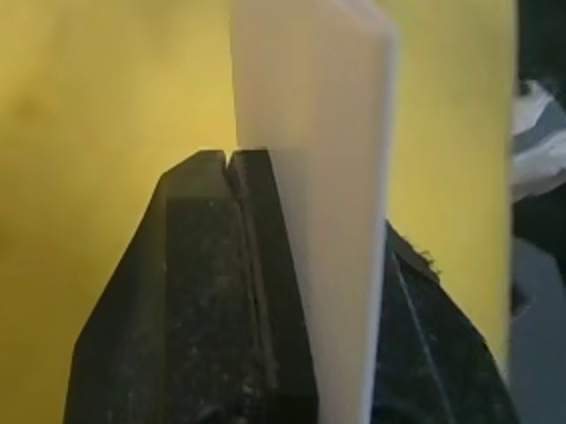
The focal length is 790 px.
- Please tell me the depth of the spot at <285, 355> as seen from the camera.
(1) 4 cm
(2) 6 cm
(3) 21 cm
(4) 12 cm
- (2)
- Depth estimate for the spot at <15, 5>, please.
(1) 16 cm
(2) 29 cm
- (1)
- Camera-to-spot at <211, 341> range?
(1) 3 cm
(2) 1 cm
(3) 13 cm
(4) 6 cm
- (4)
- How much distance separates the camera from the spot at <293, 379>?
(1) 6 cm
(2) 12 cm
- (1)
- Given 200 cm, is the spot at <555, 165> nearer the camera than that?
(1) No
(2) Yes
- (2)
- How far back from the lens is the spot at <137, 265>?
(1) 3 cm
(2) 7 cm
(3) 5 cm
- (2)
- How far away from the viewer does the spot at <211, 217> sit?
(1) 7 cm
(2) 49 cm
(3) 14 cm
(4) 26 cm
- (1)
